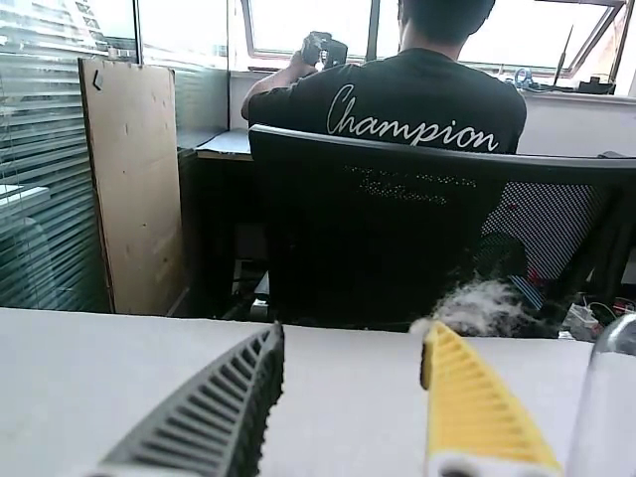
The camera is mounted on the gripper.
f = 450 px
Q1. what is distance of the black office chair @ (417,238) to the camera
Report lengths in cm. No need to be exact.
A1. About 57 cm

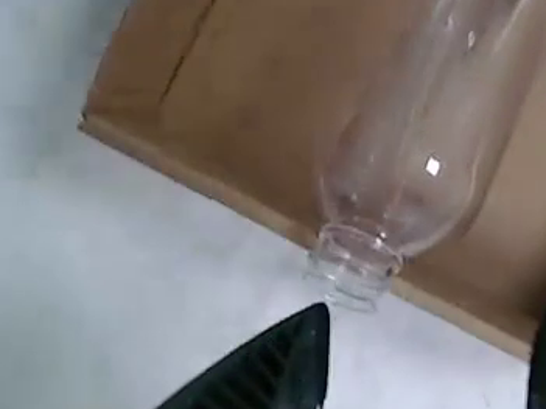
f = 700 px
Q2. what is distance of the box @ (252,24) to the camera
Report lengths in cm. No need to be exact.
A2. About 24 cm

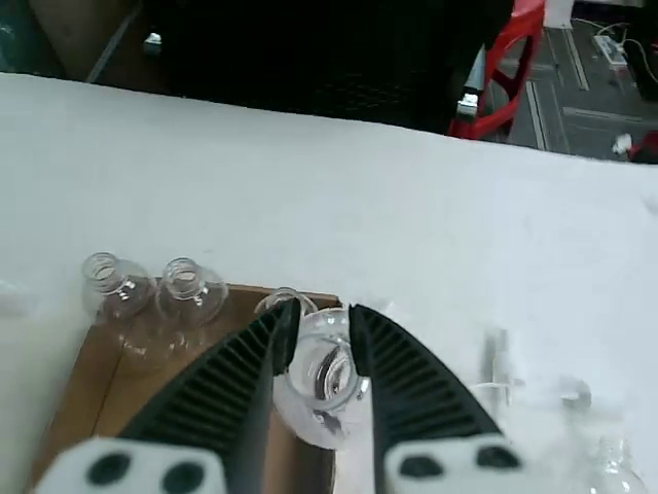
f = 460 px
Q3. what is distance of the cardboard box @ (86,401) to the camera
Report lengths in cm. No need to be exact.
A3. About 29 cm

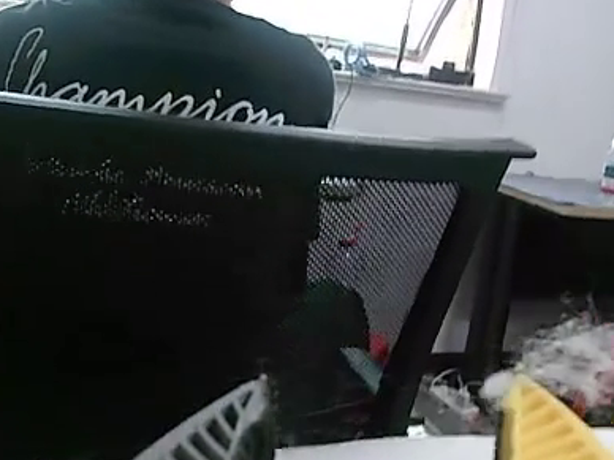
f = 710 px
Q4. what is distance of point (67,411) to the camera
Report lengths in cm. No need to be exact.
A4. About 54 cm

